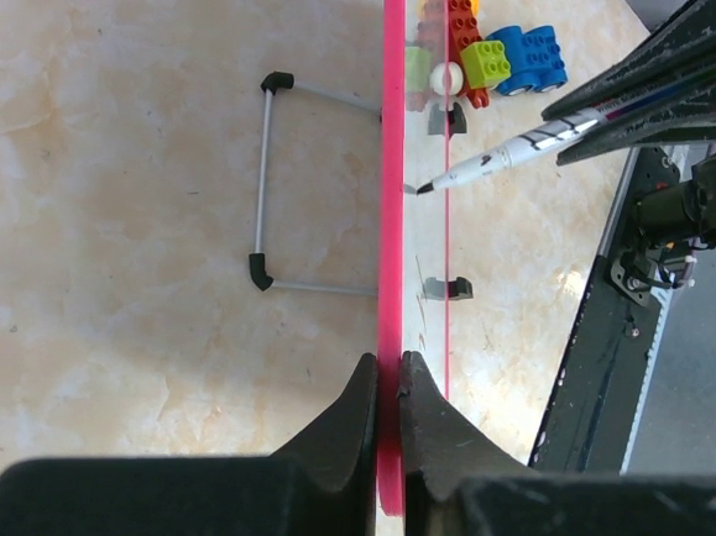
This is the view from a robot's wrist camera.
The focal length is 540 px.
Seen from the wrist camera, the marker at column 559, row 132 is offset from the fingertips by 6cm to the right.
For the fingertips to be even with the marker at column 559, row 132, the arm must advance 8cm.
